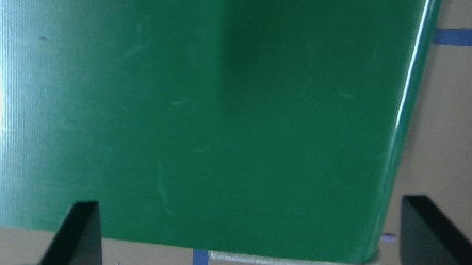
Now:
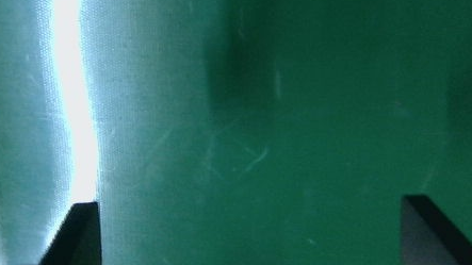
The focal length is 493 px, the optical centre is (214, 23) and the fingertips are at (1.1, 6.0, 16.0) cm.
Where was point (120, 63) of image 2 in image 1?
[32, 11]
